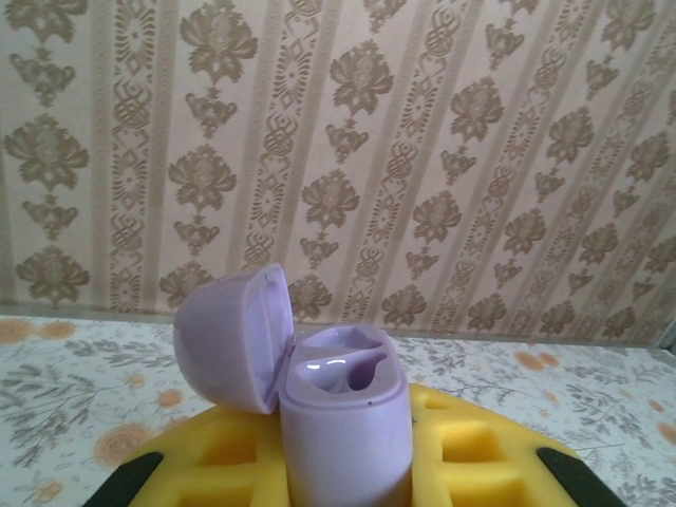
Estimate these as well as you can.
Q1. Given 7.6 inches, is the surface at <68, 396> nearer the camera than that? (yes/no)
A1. No

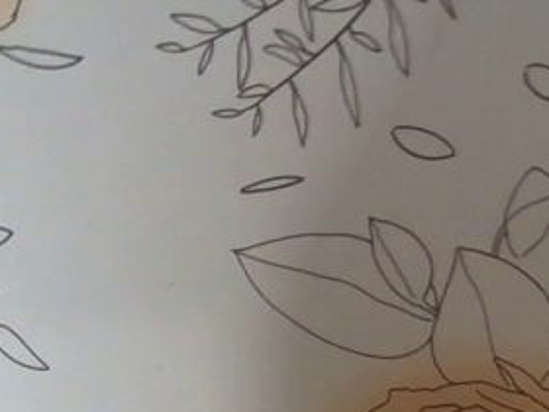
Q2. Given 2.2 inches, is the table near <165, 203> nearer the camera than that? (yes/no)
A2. No

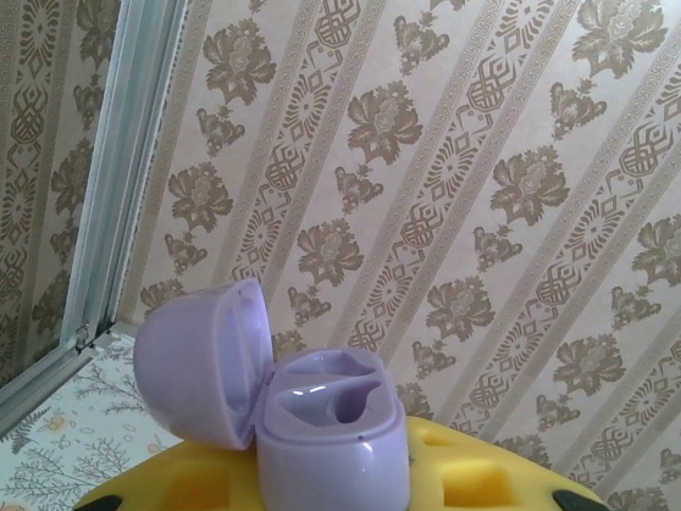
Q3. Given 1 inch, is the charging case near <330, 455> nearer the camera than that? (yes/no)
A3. No

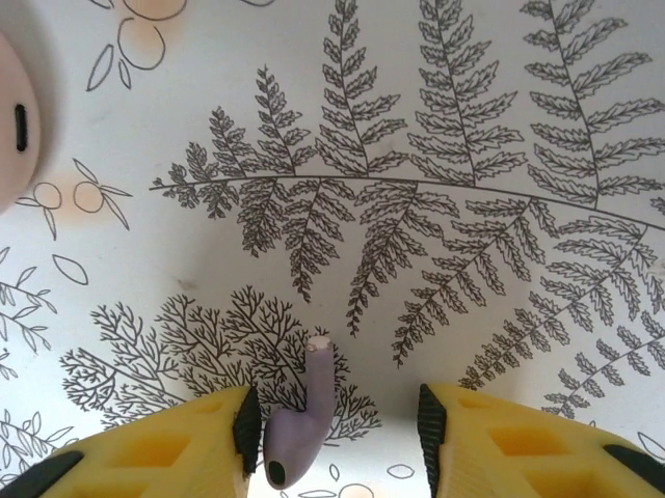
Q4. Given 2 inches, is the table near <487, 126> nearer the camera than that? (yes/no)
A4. No

